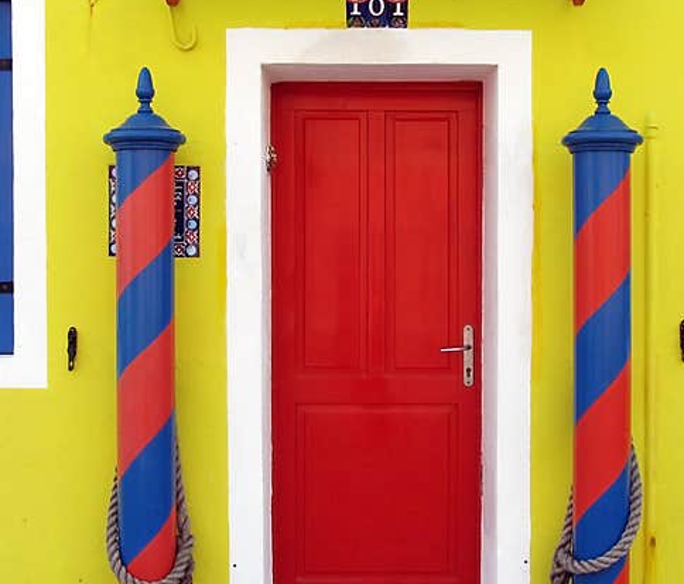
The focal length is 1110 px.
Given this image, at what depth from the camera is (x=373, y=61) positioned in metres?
4.28

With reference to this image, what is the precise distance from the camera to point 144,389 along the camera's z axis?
4011 millimetres

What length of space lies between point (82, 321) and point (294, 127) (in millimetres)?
1160

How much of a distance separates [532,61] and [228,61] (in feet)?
3.80

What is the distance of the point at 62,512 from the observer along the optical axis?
429 centimetres

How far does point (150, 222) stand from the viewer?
4.02 meters

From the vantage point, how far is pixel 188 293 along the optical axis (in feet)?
14.1

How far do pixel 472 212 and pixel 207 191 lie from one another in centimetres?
110

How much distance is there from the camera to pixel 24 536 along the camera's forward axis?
4292mm

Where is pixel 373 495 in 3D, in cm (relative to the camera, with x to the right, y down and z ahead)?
(13, 85, 462)

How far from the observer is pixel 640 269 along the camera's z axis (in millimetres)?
4290

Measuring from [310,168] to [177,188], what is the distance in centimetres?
60

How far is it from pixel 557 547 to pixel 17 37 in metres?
2.82

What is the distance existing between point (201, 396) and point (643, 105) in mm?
2038

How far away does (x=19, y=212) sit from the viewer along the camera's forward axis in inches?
169

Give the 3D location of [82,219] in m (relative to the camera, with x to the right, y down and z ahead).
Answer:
(-0.99, -0.27, 4.30)

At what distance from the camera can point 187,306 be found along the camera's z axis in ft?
14.1

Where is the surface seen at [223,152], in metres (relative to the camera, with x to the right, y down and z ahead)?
(-0.45, -0.53, 4.29)
